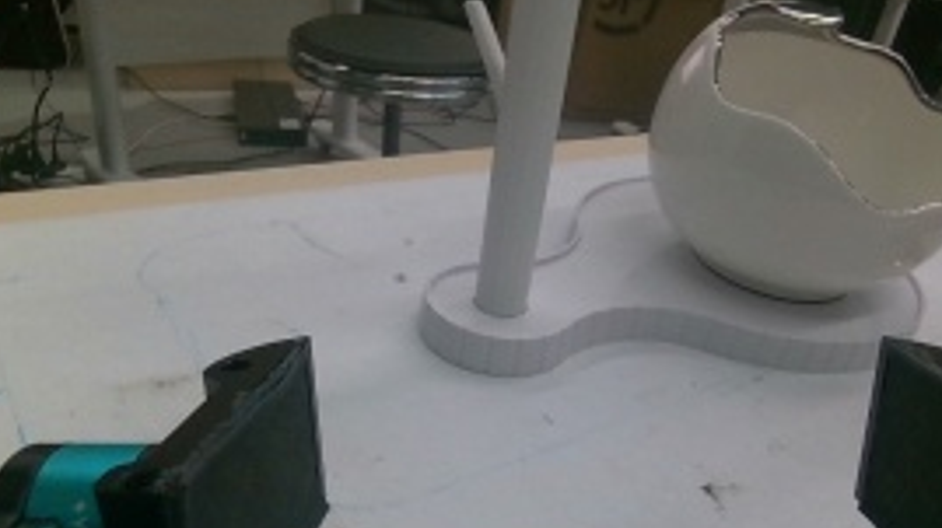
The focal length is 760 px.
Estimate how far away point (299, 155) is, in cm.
201.9
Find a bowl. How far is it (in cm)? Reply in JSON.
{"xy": [814, 152], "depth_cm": 26.6}
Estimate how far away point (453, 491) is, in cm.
22.4
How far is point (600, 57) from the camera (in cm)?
249.3
